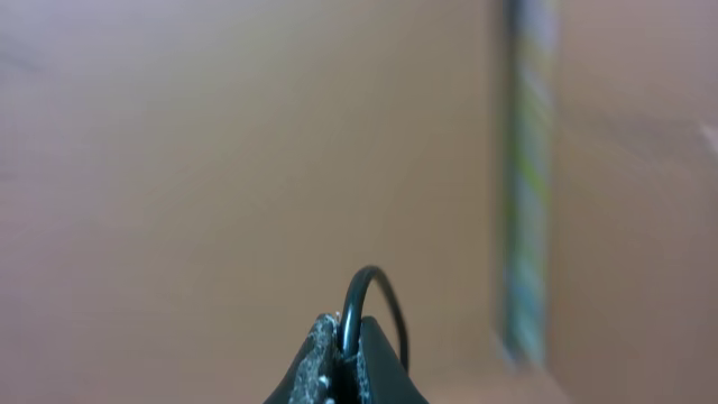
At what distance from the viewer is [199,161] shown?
44.7cm

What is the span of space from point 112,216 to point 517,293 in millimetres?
605

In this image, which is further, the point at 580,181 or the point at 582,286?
the point at 582,286

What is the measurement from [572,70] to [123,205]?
590mm

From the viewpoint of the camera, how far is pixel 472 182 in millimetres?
522

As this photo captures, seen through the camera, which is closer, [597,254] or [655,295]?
[655,295]

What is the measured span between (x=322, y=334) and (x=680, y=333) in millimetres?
487

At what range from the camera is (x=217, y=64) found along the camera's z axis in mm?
416

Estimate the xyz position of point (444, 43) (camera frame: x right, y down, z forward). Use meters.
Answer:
(0.111, -0.196, 0.454)

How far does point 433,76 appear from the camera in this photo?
1.525ft

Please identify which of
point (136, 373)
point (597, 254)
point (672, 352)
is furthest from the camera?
point (136, 373)

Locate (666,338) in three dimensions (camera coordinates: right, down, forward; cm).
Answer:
(35.0, 15.5, 40.5)

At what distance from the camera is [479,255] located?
56.4 cm

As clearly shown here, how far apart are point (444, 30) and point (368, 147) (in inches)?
6.76

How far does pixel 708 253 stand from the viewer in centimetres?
34.4

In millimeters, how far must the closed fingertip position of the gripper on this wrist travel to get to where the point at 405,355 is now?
552

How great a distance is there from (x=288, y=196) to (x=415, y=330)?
0.993 feet

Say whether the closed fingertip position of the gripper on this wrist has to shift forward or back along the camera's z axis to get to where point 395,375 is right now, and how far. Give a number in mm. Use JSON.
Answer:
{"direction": "back", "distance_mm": 32}

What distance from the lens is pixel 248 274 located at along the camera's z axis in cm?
50.7

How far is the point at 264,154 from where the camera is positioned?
1.503ft

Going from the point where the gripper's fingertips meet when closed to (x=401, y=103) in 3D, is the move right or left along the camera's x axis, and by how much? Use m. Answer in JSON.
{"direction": "right", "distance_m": 0.058}

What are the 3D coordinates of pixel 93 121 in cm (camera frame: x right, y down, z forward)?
(-30.0, -9.0, 41.3)

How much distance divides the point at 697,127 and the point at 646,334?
252mm

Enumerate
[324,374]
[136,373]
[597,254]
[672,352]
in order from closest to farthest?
1. [324,374]
2. [672,352]
3. [597,254]
4. [136,373]

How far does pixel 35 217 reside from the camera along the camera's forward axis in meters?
0.435

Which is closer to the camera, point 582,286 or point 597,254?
point 597,254

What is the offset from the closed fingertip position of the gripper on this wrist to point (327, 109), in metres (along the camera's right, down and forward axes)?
(-0.036, -0.148, 0.359)
